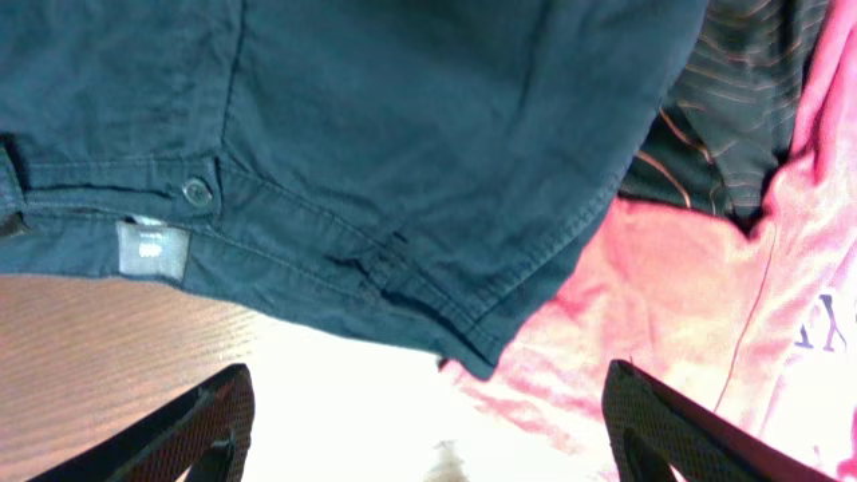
Q1. Operator question: how far should I jog the arm left/right and up/down to center on the navy cloth located at (379, 145)? Measure in centimeters. Reply in plain English.
A1. To line the gripper up with the navy cloth located at (379, 145), it should move 2.7 centimeters to the left and 1.7 centimeters up.

Q2. how far in front of the tool tip is the navy cloth located at (379, 145), along the approach
Measure in centimeters. Reply in plain English.
A2. Along the tool axis, the navy cloth located at (379, 145) sits beyond the tool tip by 17.5 centimeters.

